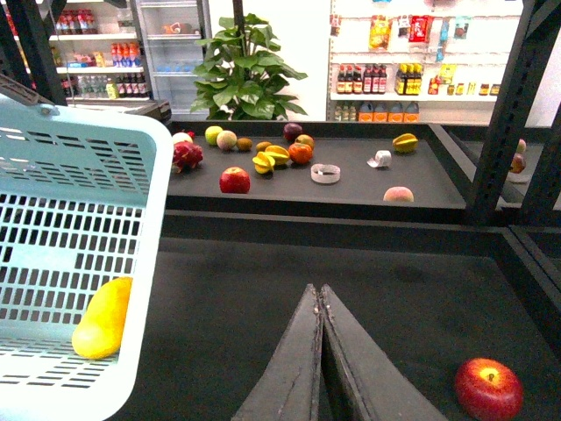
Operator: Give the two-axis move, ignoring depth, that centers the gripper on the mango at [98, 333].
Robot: Move the gripper 20.9 cm left and 23.4 cm down.
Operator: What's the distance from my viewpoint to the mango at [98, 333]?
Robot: Its depth is about 38.0 cm.
